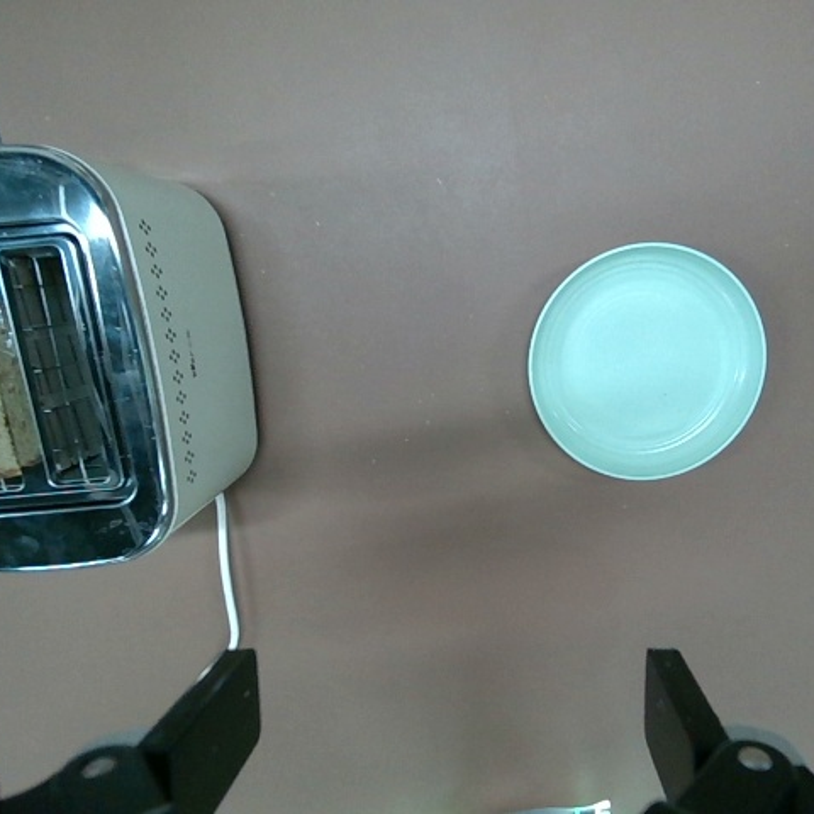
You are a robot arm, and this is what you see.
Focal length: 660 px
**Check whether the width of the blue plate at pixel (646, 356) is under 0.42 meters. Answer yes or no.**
yes

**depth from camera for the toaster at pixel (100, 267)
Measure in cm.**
The toaster at pixel (100, 267) sits 36.7 centimeters from the camera.

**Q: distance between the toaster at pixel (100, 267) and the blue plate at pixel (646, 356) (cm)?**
The distance of the toaster at pixel (100, 267) from the blue plate at pixel (646, 356) is about 40.4 centimeters.

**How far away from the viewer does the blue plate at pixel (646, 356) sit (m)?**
The estimated depth of the blue plate at pixel (646, 356) from the camera is 0.563 meters.

